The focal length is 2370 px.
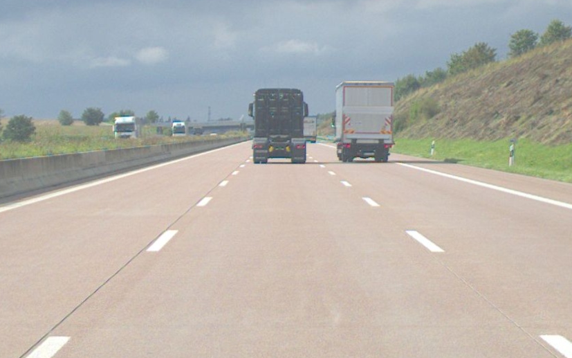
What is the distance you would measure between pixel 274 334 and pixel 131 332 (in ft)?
3.57

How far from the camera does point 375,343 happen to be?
16492 millimetres

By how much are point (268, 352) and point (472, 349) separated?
1454 millimetres

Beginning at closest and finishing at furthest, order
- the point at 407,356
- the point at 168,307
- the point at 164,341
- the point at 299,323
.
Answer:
the point at 407,356
the point at 164,341
the point at 299,323
the point at 168,307

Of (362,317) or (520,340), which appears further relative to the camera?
(362,317)

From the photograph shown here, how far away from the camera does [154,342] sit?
1668 centimetres

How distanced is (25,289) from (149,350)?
5.99 m

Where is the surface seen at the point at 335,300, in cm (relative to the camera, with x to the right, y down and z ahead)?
(44, 105, 2072)

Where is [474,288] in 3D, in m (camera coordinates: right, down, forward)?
(1.77, 1.02, 22.32)

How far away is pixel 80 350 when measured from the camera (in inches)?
632

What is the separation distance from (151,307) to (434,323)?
2.55 metres

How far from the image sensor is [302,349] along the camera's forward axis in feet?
53.4

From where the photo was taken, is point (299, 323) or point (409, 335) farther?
point (299, 323)

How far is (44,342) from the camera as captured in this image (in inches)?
656

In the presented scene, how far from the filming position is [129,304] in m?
19.9

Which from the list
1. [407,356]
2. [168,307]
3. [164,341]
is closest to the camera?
[407,356]

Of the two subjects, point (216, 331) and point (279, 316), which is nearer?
point (216, 331)

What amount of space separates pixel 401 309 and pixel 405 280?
373 centimetres

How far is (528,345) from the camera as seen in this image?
16564mm

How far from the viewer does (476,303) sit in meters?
20.3

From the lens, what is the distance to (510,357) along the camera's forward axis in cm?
1572

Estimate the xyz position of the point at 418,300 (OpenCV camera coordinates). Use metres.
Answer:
(1.15, 1.05, 20.60)

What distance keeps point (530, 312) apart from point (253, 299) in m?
2.63
